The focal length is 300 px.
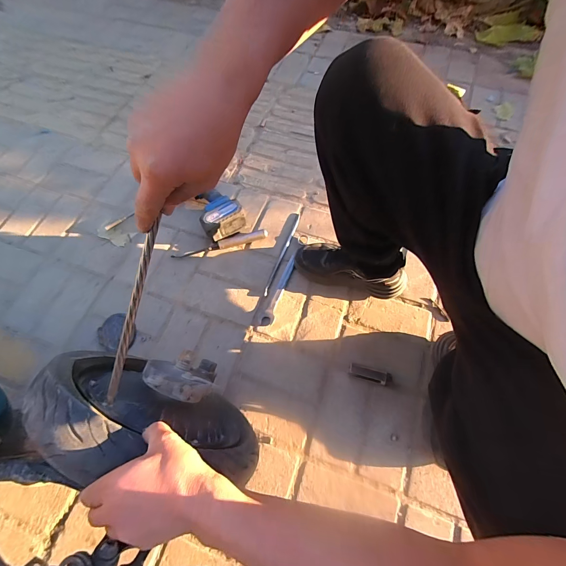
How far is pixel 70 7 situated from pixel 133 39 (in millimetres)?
406

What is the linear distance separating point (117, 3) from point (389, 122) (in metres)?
1.545

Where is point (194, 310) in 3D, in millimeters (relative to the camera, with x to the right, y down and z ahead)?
(-216, 67, 723)

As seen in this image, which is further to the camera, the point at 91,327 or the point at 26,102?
the point at 26,102

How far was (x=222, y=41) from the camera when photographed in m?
0.202

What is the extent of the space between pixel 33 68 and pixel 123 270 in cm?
98.0

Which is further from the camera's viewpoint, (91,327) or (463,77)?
(463,77)

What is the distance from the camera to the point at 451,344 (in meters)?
0.617

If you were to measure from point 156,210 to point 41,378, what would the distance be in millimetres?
278

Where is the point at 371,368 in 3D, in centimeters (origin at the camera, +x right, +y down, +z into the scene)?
(19.6, 18.7, 65.4)

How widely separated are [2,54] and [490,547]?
6.168ft

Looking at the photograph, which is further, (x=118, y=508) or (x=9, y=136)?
(x=9, y=136)

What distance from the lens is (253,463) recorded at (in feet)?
1.402

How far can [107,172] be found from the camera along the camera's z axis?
2.961 feet

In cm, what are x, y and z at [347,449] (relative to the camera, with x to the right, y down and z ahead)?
(13.1, 33.5, 60.0)

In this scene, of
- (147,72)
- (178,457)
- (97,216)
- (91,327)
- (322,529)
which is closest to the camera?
(322,529)

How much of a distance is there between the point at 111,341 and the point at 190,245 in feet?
0.988

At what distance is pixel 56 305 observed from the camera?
2.426ft

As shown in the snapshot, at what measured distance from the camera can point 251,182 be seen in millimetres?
888

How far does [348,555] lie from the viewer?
22.8cm

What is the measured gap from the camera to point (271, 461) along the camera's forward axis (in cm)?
59.4

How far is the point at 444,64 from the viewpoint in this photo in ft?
3.592

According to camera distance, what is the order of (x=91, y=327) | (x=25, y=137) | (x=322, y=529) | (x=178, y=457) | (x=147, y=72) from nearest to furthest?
1. (x=322, y=529)
2. (x=178, y=457)
3. (x=91, y=327)
4. (x=25, y=137)
5. (x=147, y=72)
